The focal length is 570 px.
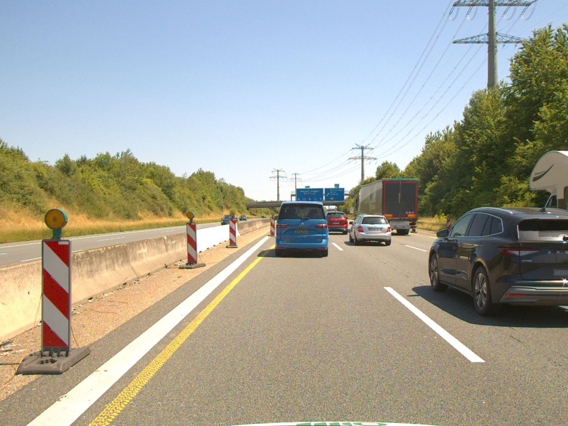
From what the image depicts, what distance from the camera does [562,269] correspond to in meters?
7.59

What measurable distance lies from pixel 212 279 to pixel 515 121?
41456 millimetres

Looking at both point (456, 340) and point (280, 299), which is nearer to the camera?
point (456, 340)

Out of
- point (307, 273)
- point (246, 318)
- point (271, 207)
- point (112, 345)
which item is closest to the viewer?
point (112, 345)

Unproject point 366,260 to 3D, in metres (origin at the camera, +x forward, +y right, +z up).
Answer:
(18.48, 2.67, -1.47)

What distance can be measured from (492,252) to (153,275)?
336 inches

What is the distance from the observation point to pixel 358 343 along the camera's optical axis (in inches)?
268

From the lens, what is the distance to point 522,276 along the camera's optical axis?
7.67 m

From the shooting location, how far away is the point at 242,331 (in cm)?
741

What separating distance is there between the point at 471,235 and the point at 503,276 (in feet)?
5.66

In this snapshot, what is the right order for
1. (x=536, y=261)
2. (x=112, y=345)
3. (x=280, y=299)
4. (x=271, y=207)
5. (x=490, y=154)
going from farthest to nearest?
(x=490, y=154) > (x=271, y=207) > (x=280, y=299) > (x=536, y=261) > (x=112, y=345)

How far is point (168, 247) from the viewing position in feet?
56.0

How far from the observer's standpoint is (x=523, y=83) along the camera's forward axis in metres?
48.7

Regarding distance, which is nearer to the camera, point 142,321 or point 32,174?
point 142,321

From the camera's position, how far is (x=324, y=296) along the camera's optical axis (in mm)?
10393

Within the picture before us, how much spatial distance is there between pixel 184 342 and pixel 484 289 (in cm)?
475

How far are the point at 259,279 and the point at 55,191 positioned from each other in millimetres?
61472

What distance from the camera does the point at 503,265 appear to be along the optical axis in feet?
26.3

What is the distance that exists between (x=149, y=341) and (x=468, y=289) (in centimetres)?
535

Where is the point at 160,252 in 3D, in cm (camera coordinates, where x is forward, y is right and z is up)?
(1597, -339, -104)

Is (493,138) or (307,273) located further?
(493,138)

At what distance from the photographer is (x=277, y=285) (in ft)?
40.0

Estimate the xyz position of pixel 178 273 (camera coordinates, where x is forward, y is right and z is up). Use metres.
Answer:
(14.54, -2.65, -1.44)
